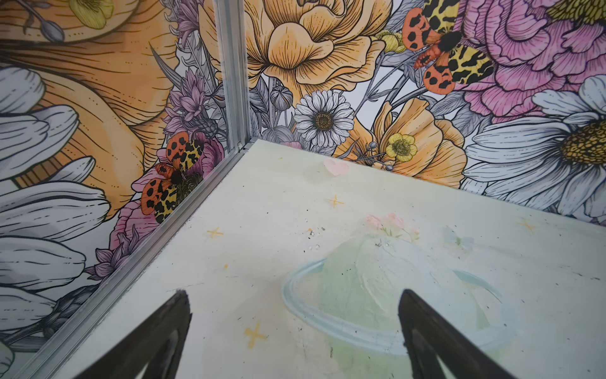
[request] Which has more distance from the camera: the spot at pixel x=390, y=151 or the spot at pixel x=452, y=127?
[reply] spot at pixel x=390, y=151
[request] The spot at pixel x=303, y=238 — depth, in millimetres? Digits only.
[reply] 306
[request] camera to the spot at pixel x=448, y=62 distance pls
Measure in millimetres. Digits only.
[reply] 336
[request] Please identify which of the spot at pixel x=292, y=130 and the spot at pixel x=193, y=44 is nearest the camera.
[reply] spot at pixel x=193, y=44
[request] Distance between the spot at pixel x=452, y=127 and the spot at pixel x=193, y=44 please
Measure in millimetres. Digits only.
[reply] 460
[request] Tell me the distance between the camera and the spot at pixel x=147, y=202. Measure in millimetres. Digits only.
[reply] 321
